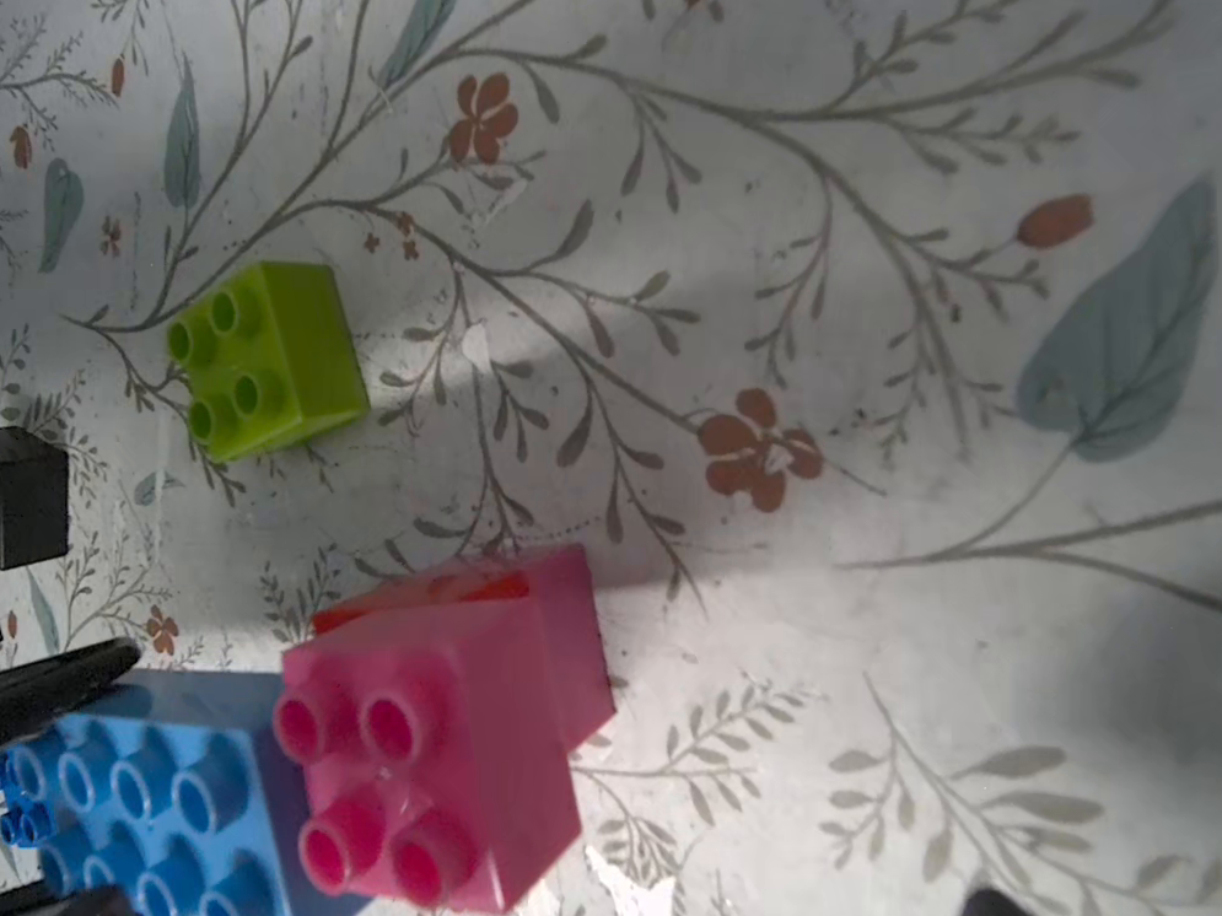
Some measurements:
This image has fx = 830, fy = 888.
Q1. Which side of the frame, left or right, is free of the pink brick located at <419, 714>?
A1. right

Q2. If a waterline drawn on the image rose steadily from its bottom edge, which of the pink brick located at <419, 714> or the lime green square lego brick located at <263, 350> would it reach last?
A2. the lime green square lego brick

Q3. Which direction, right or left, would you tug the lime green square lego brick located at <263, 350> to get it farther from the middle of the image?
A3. left

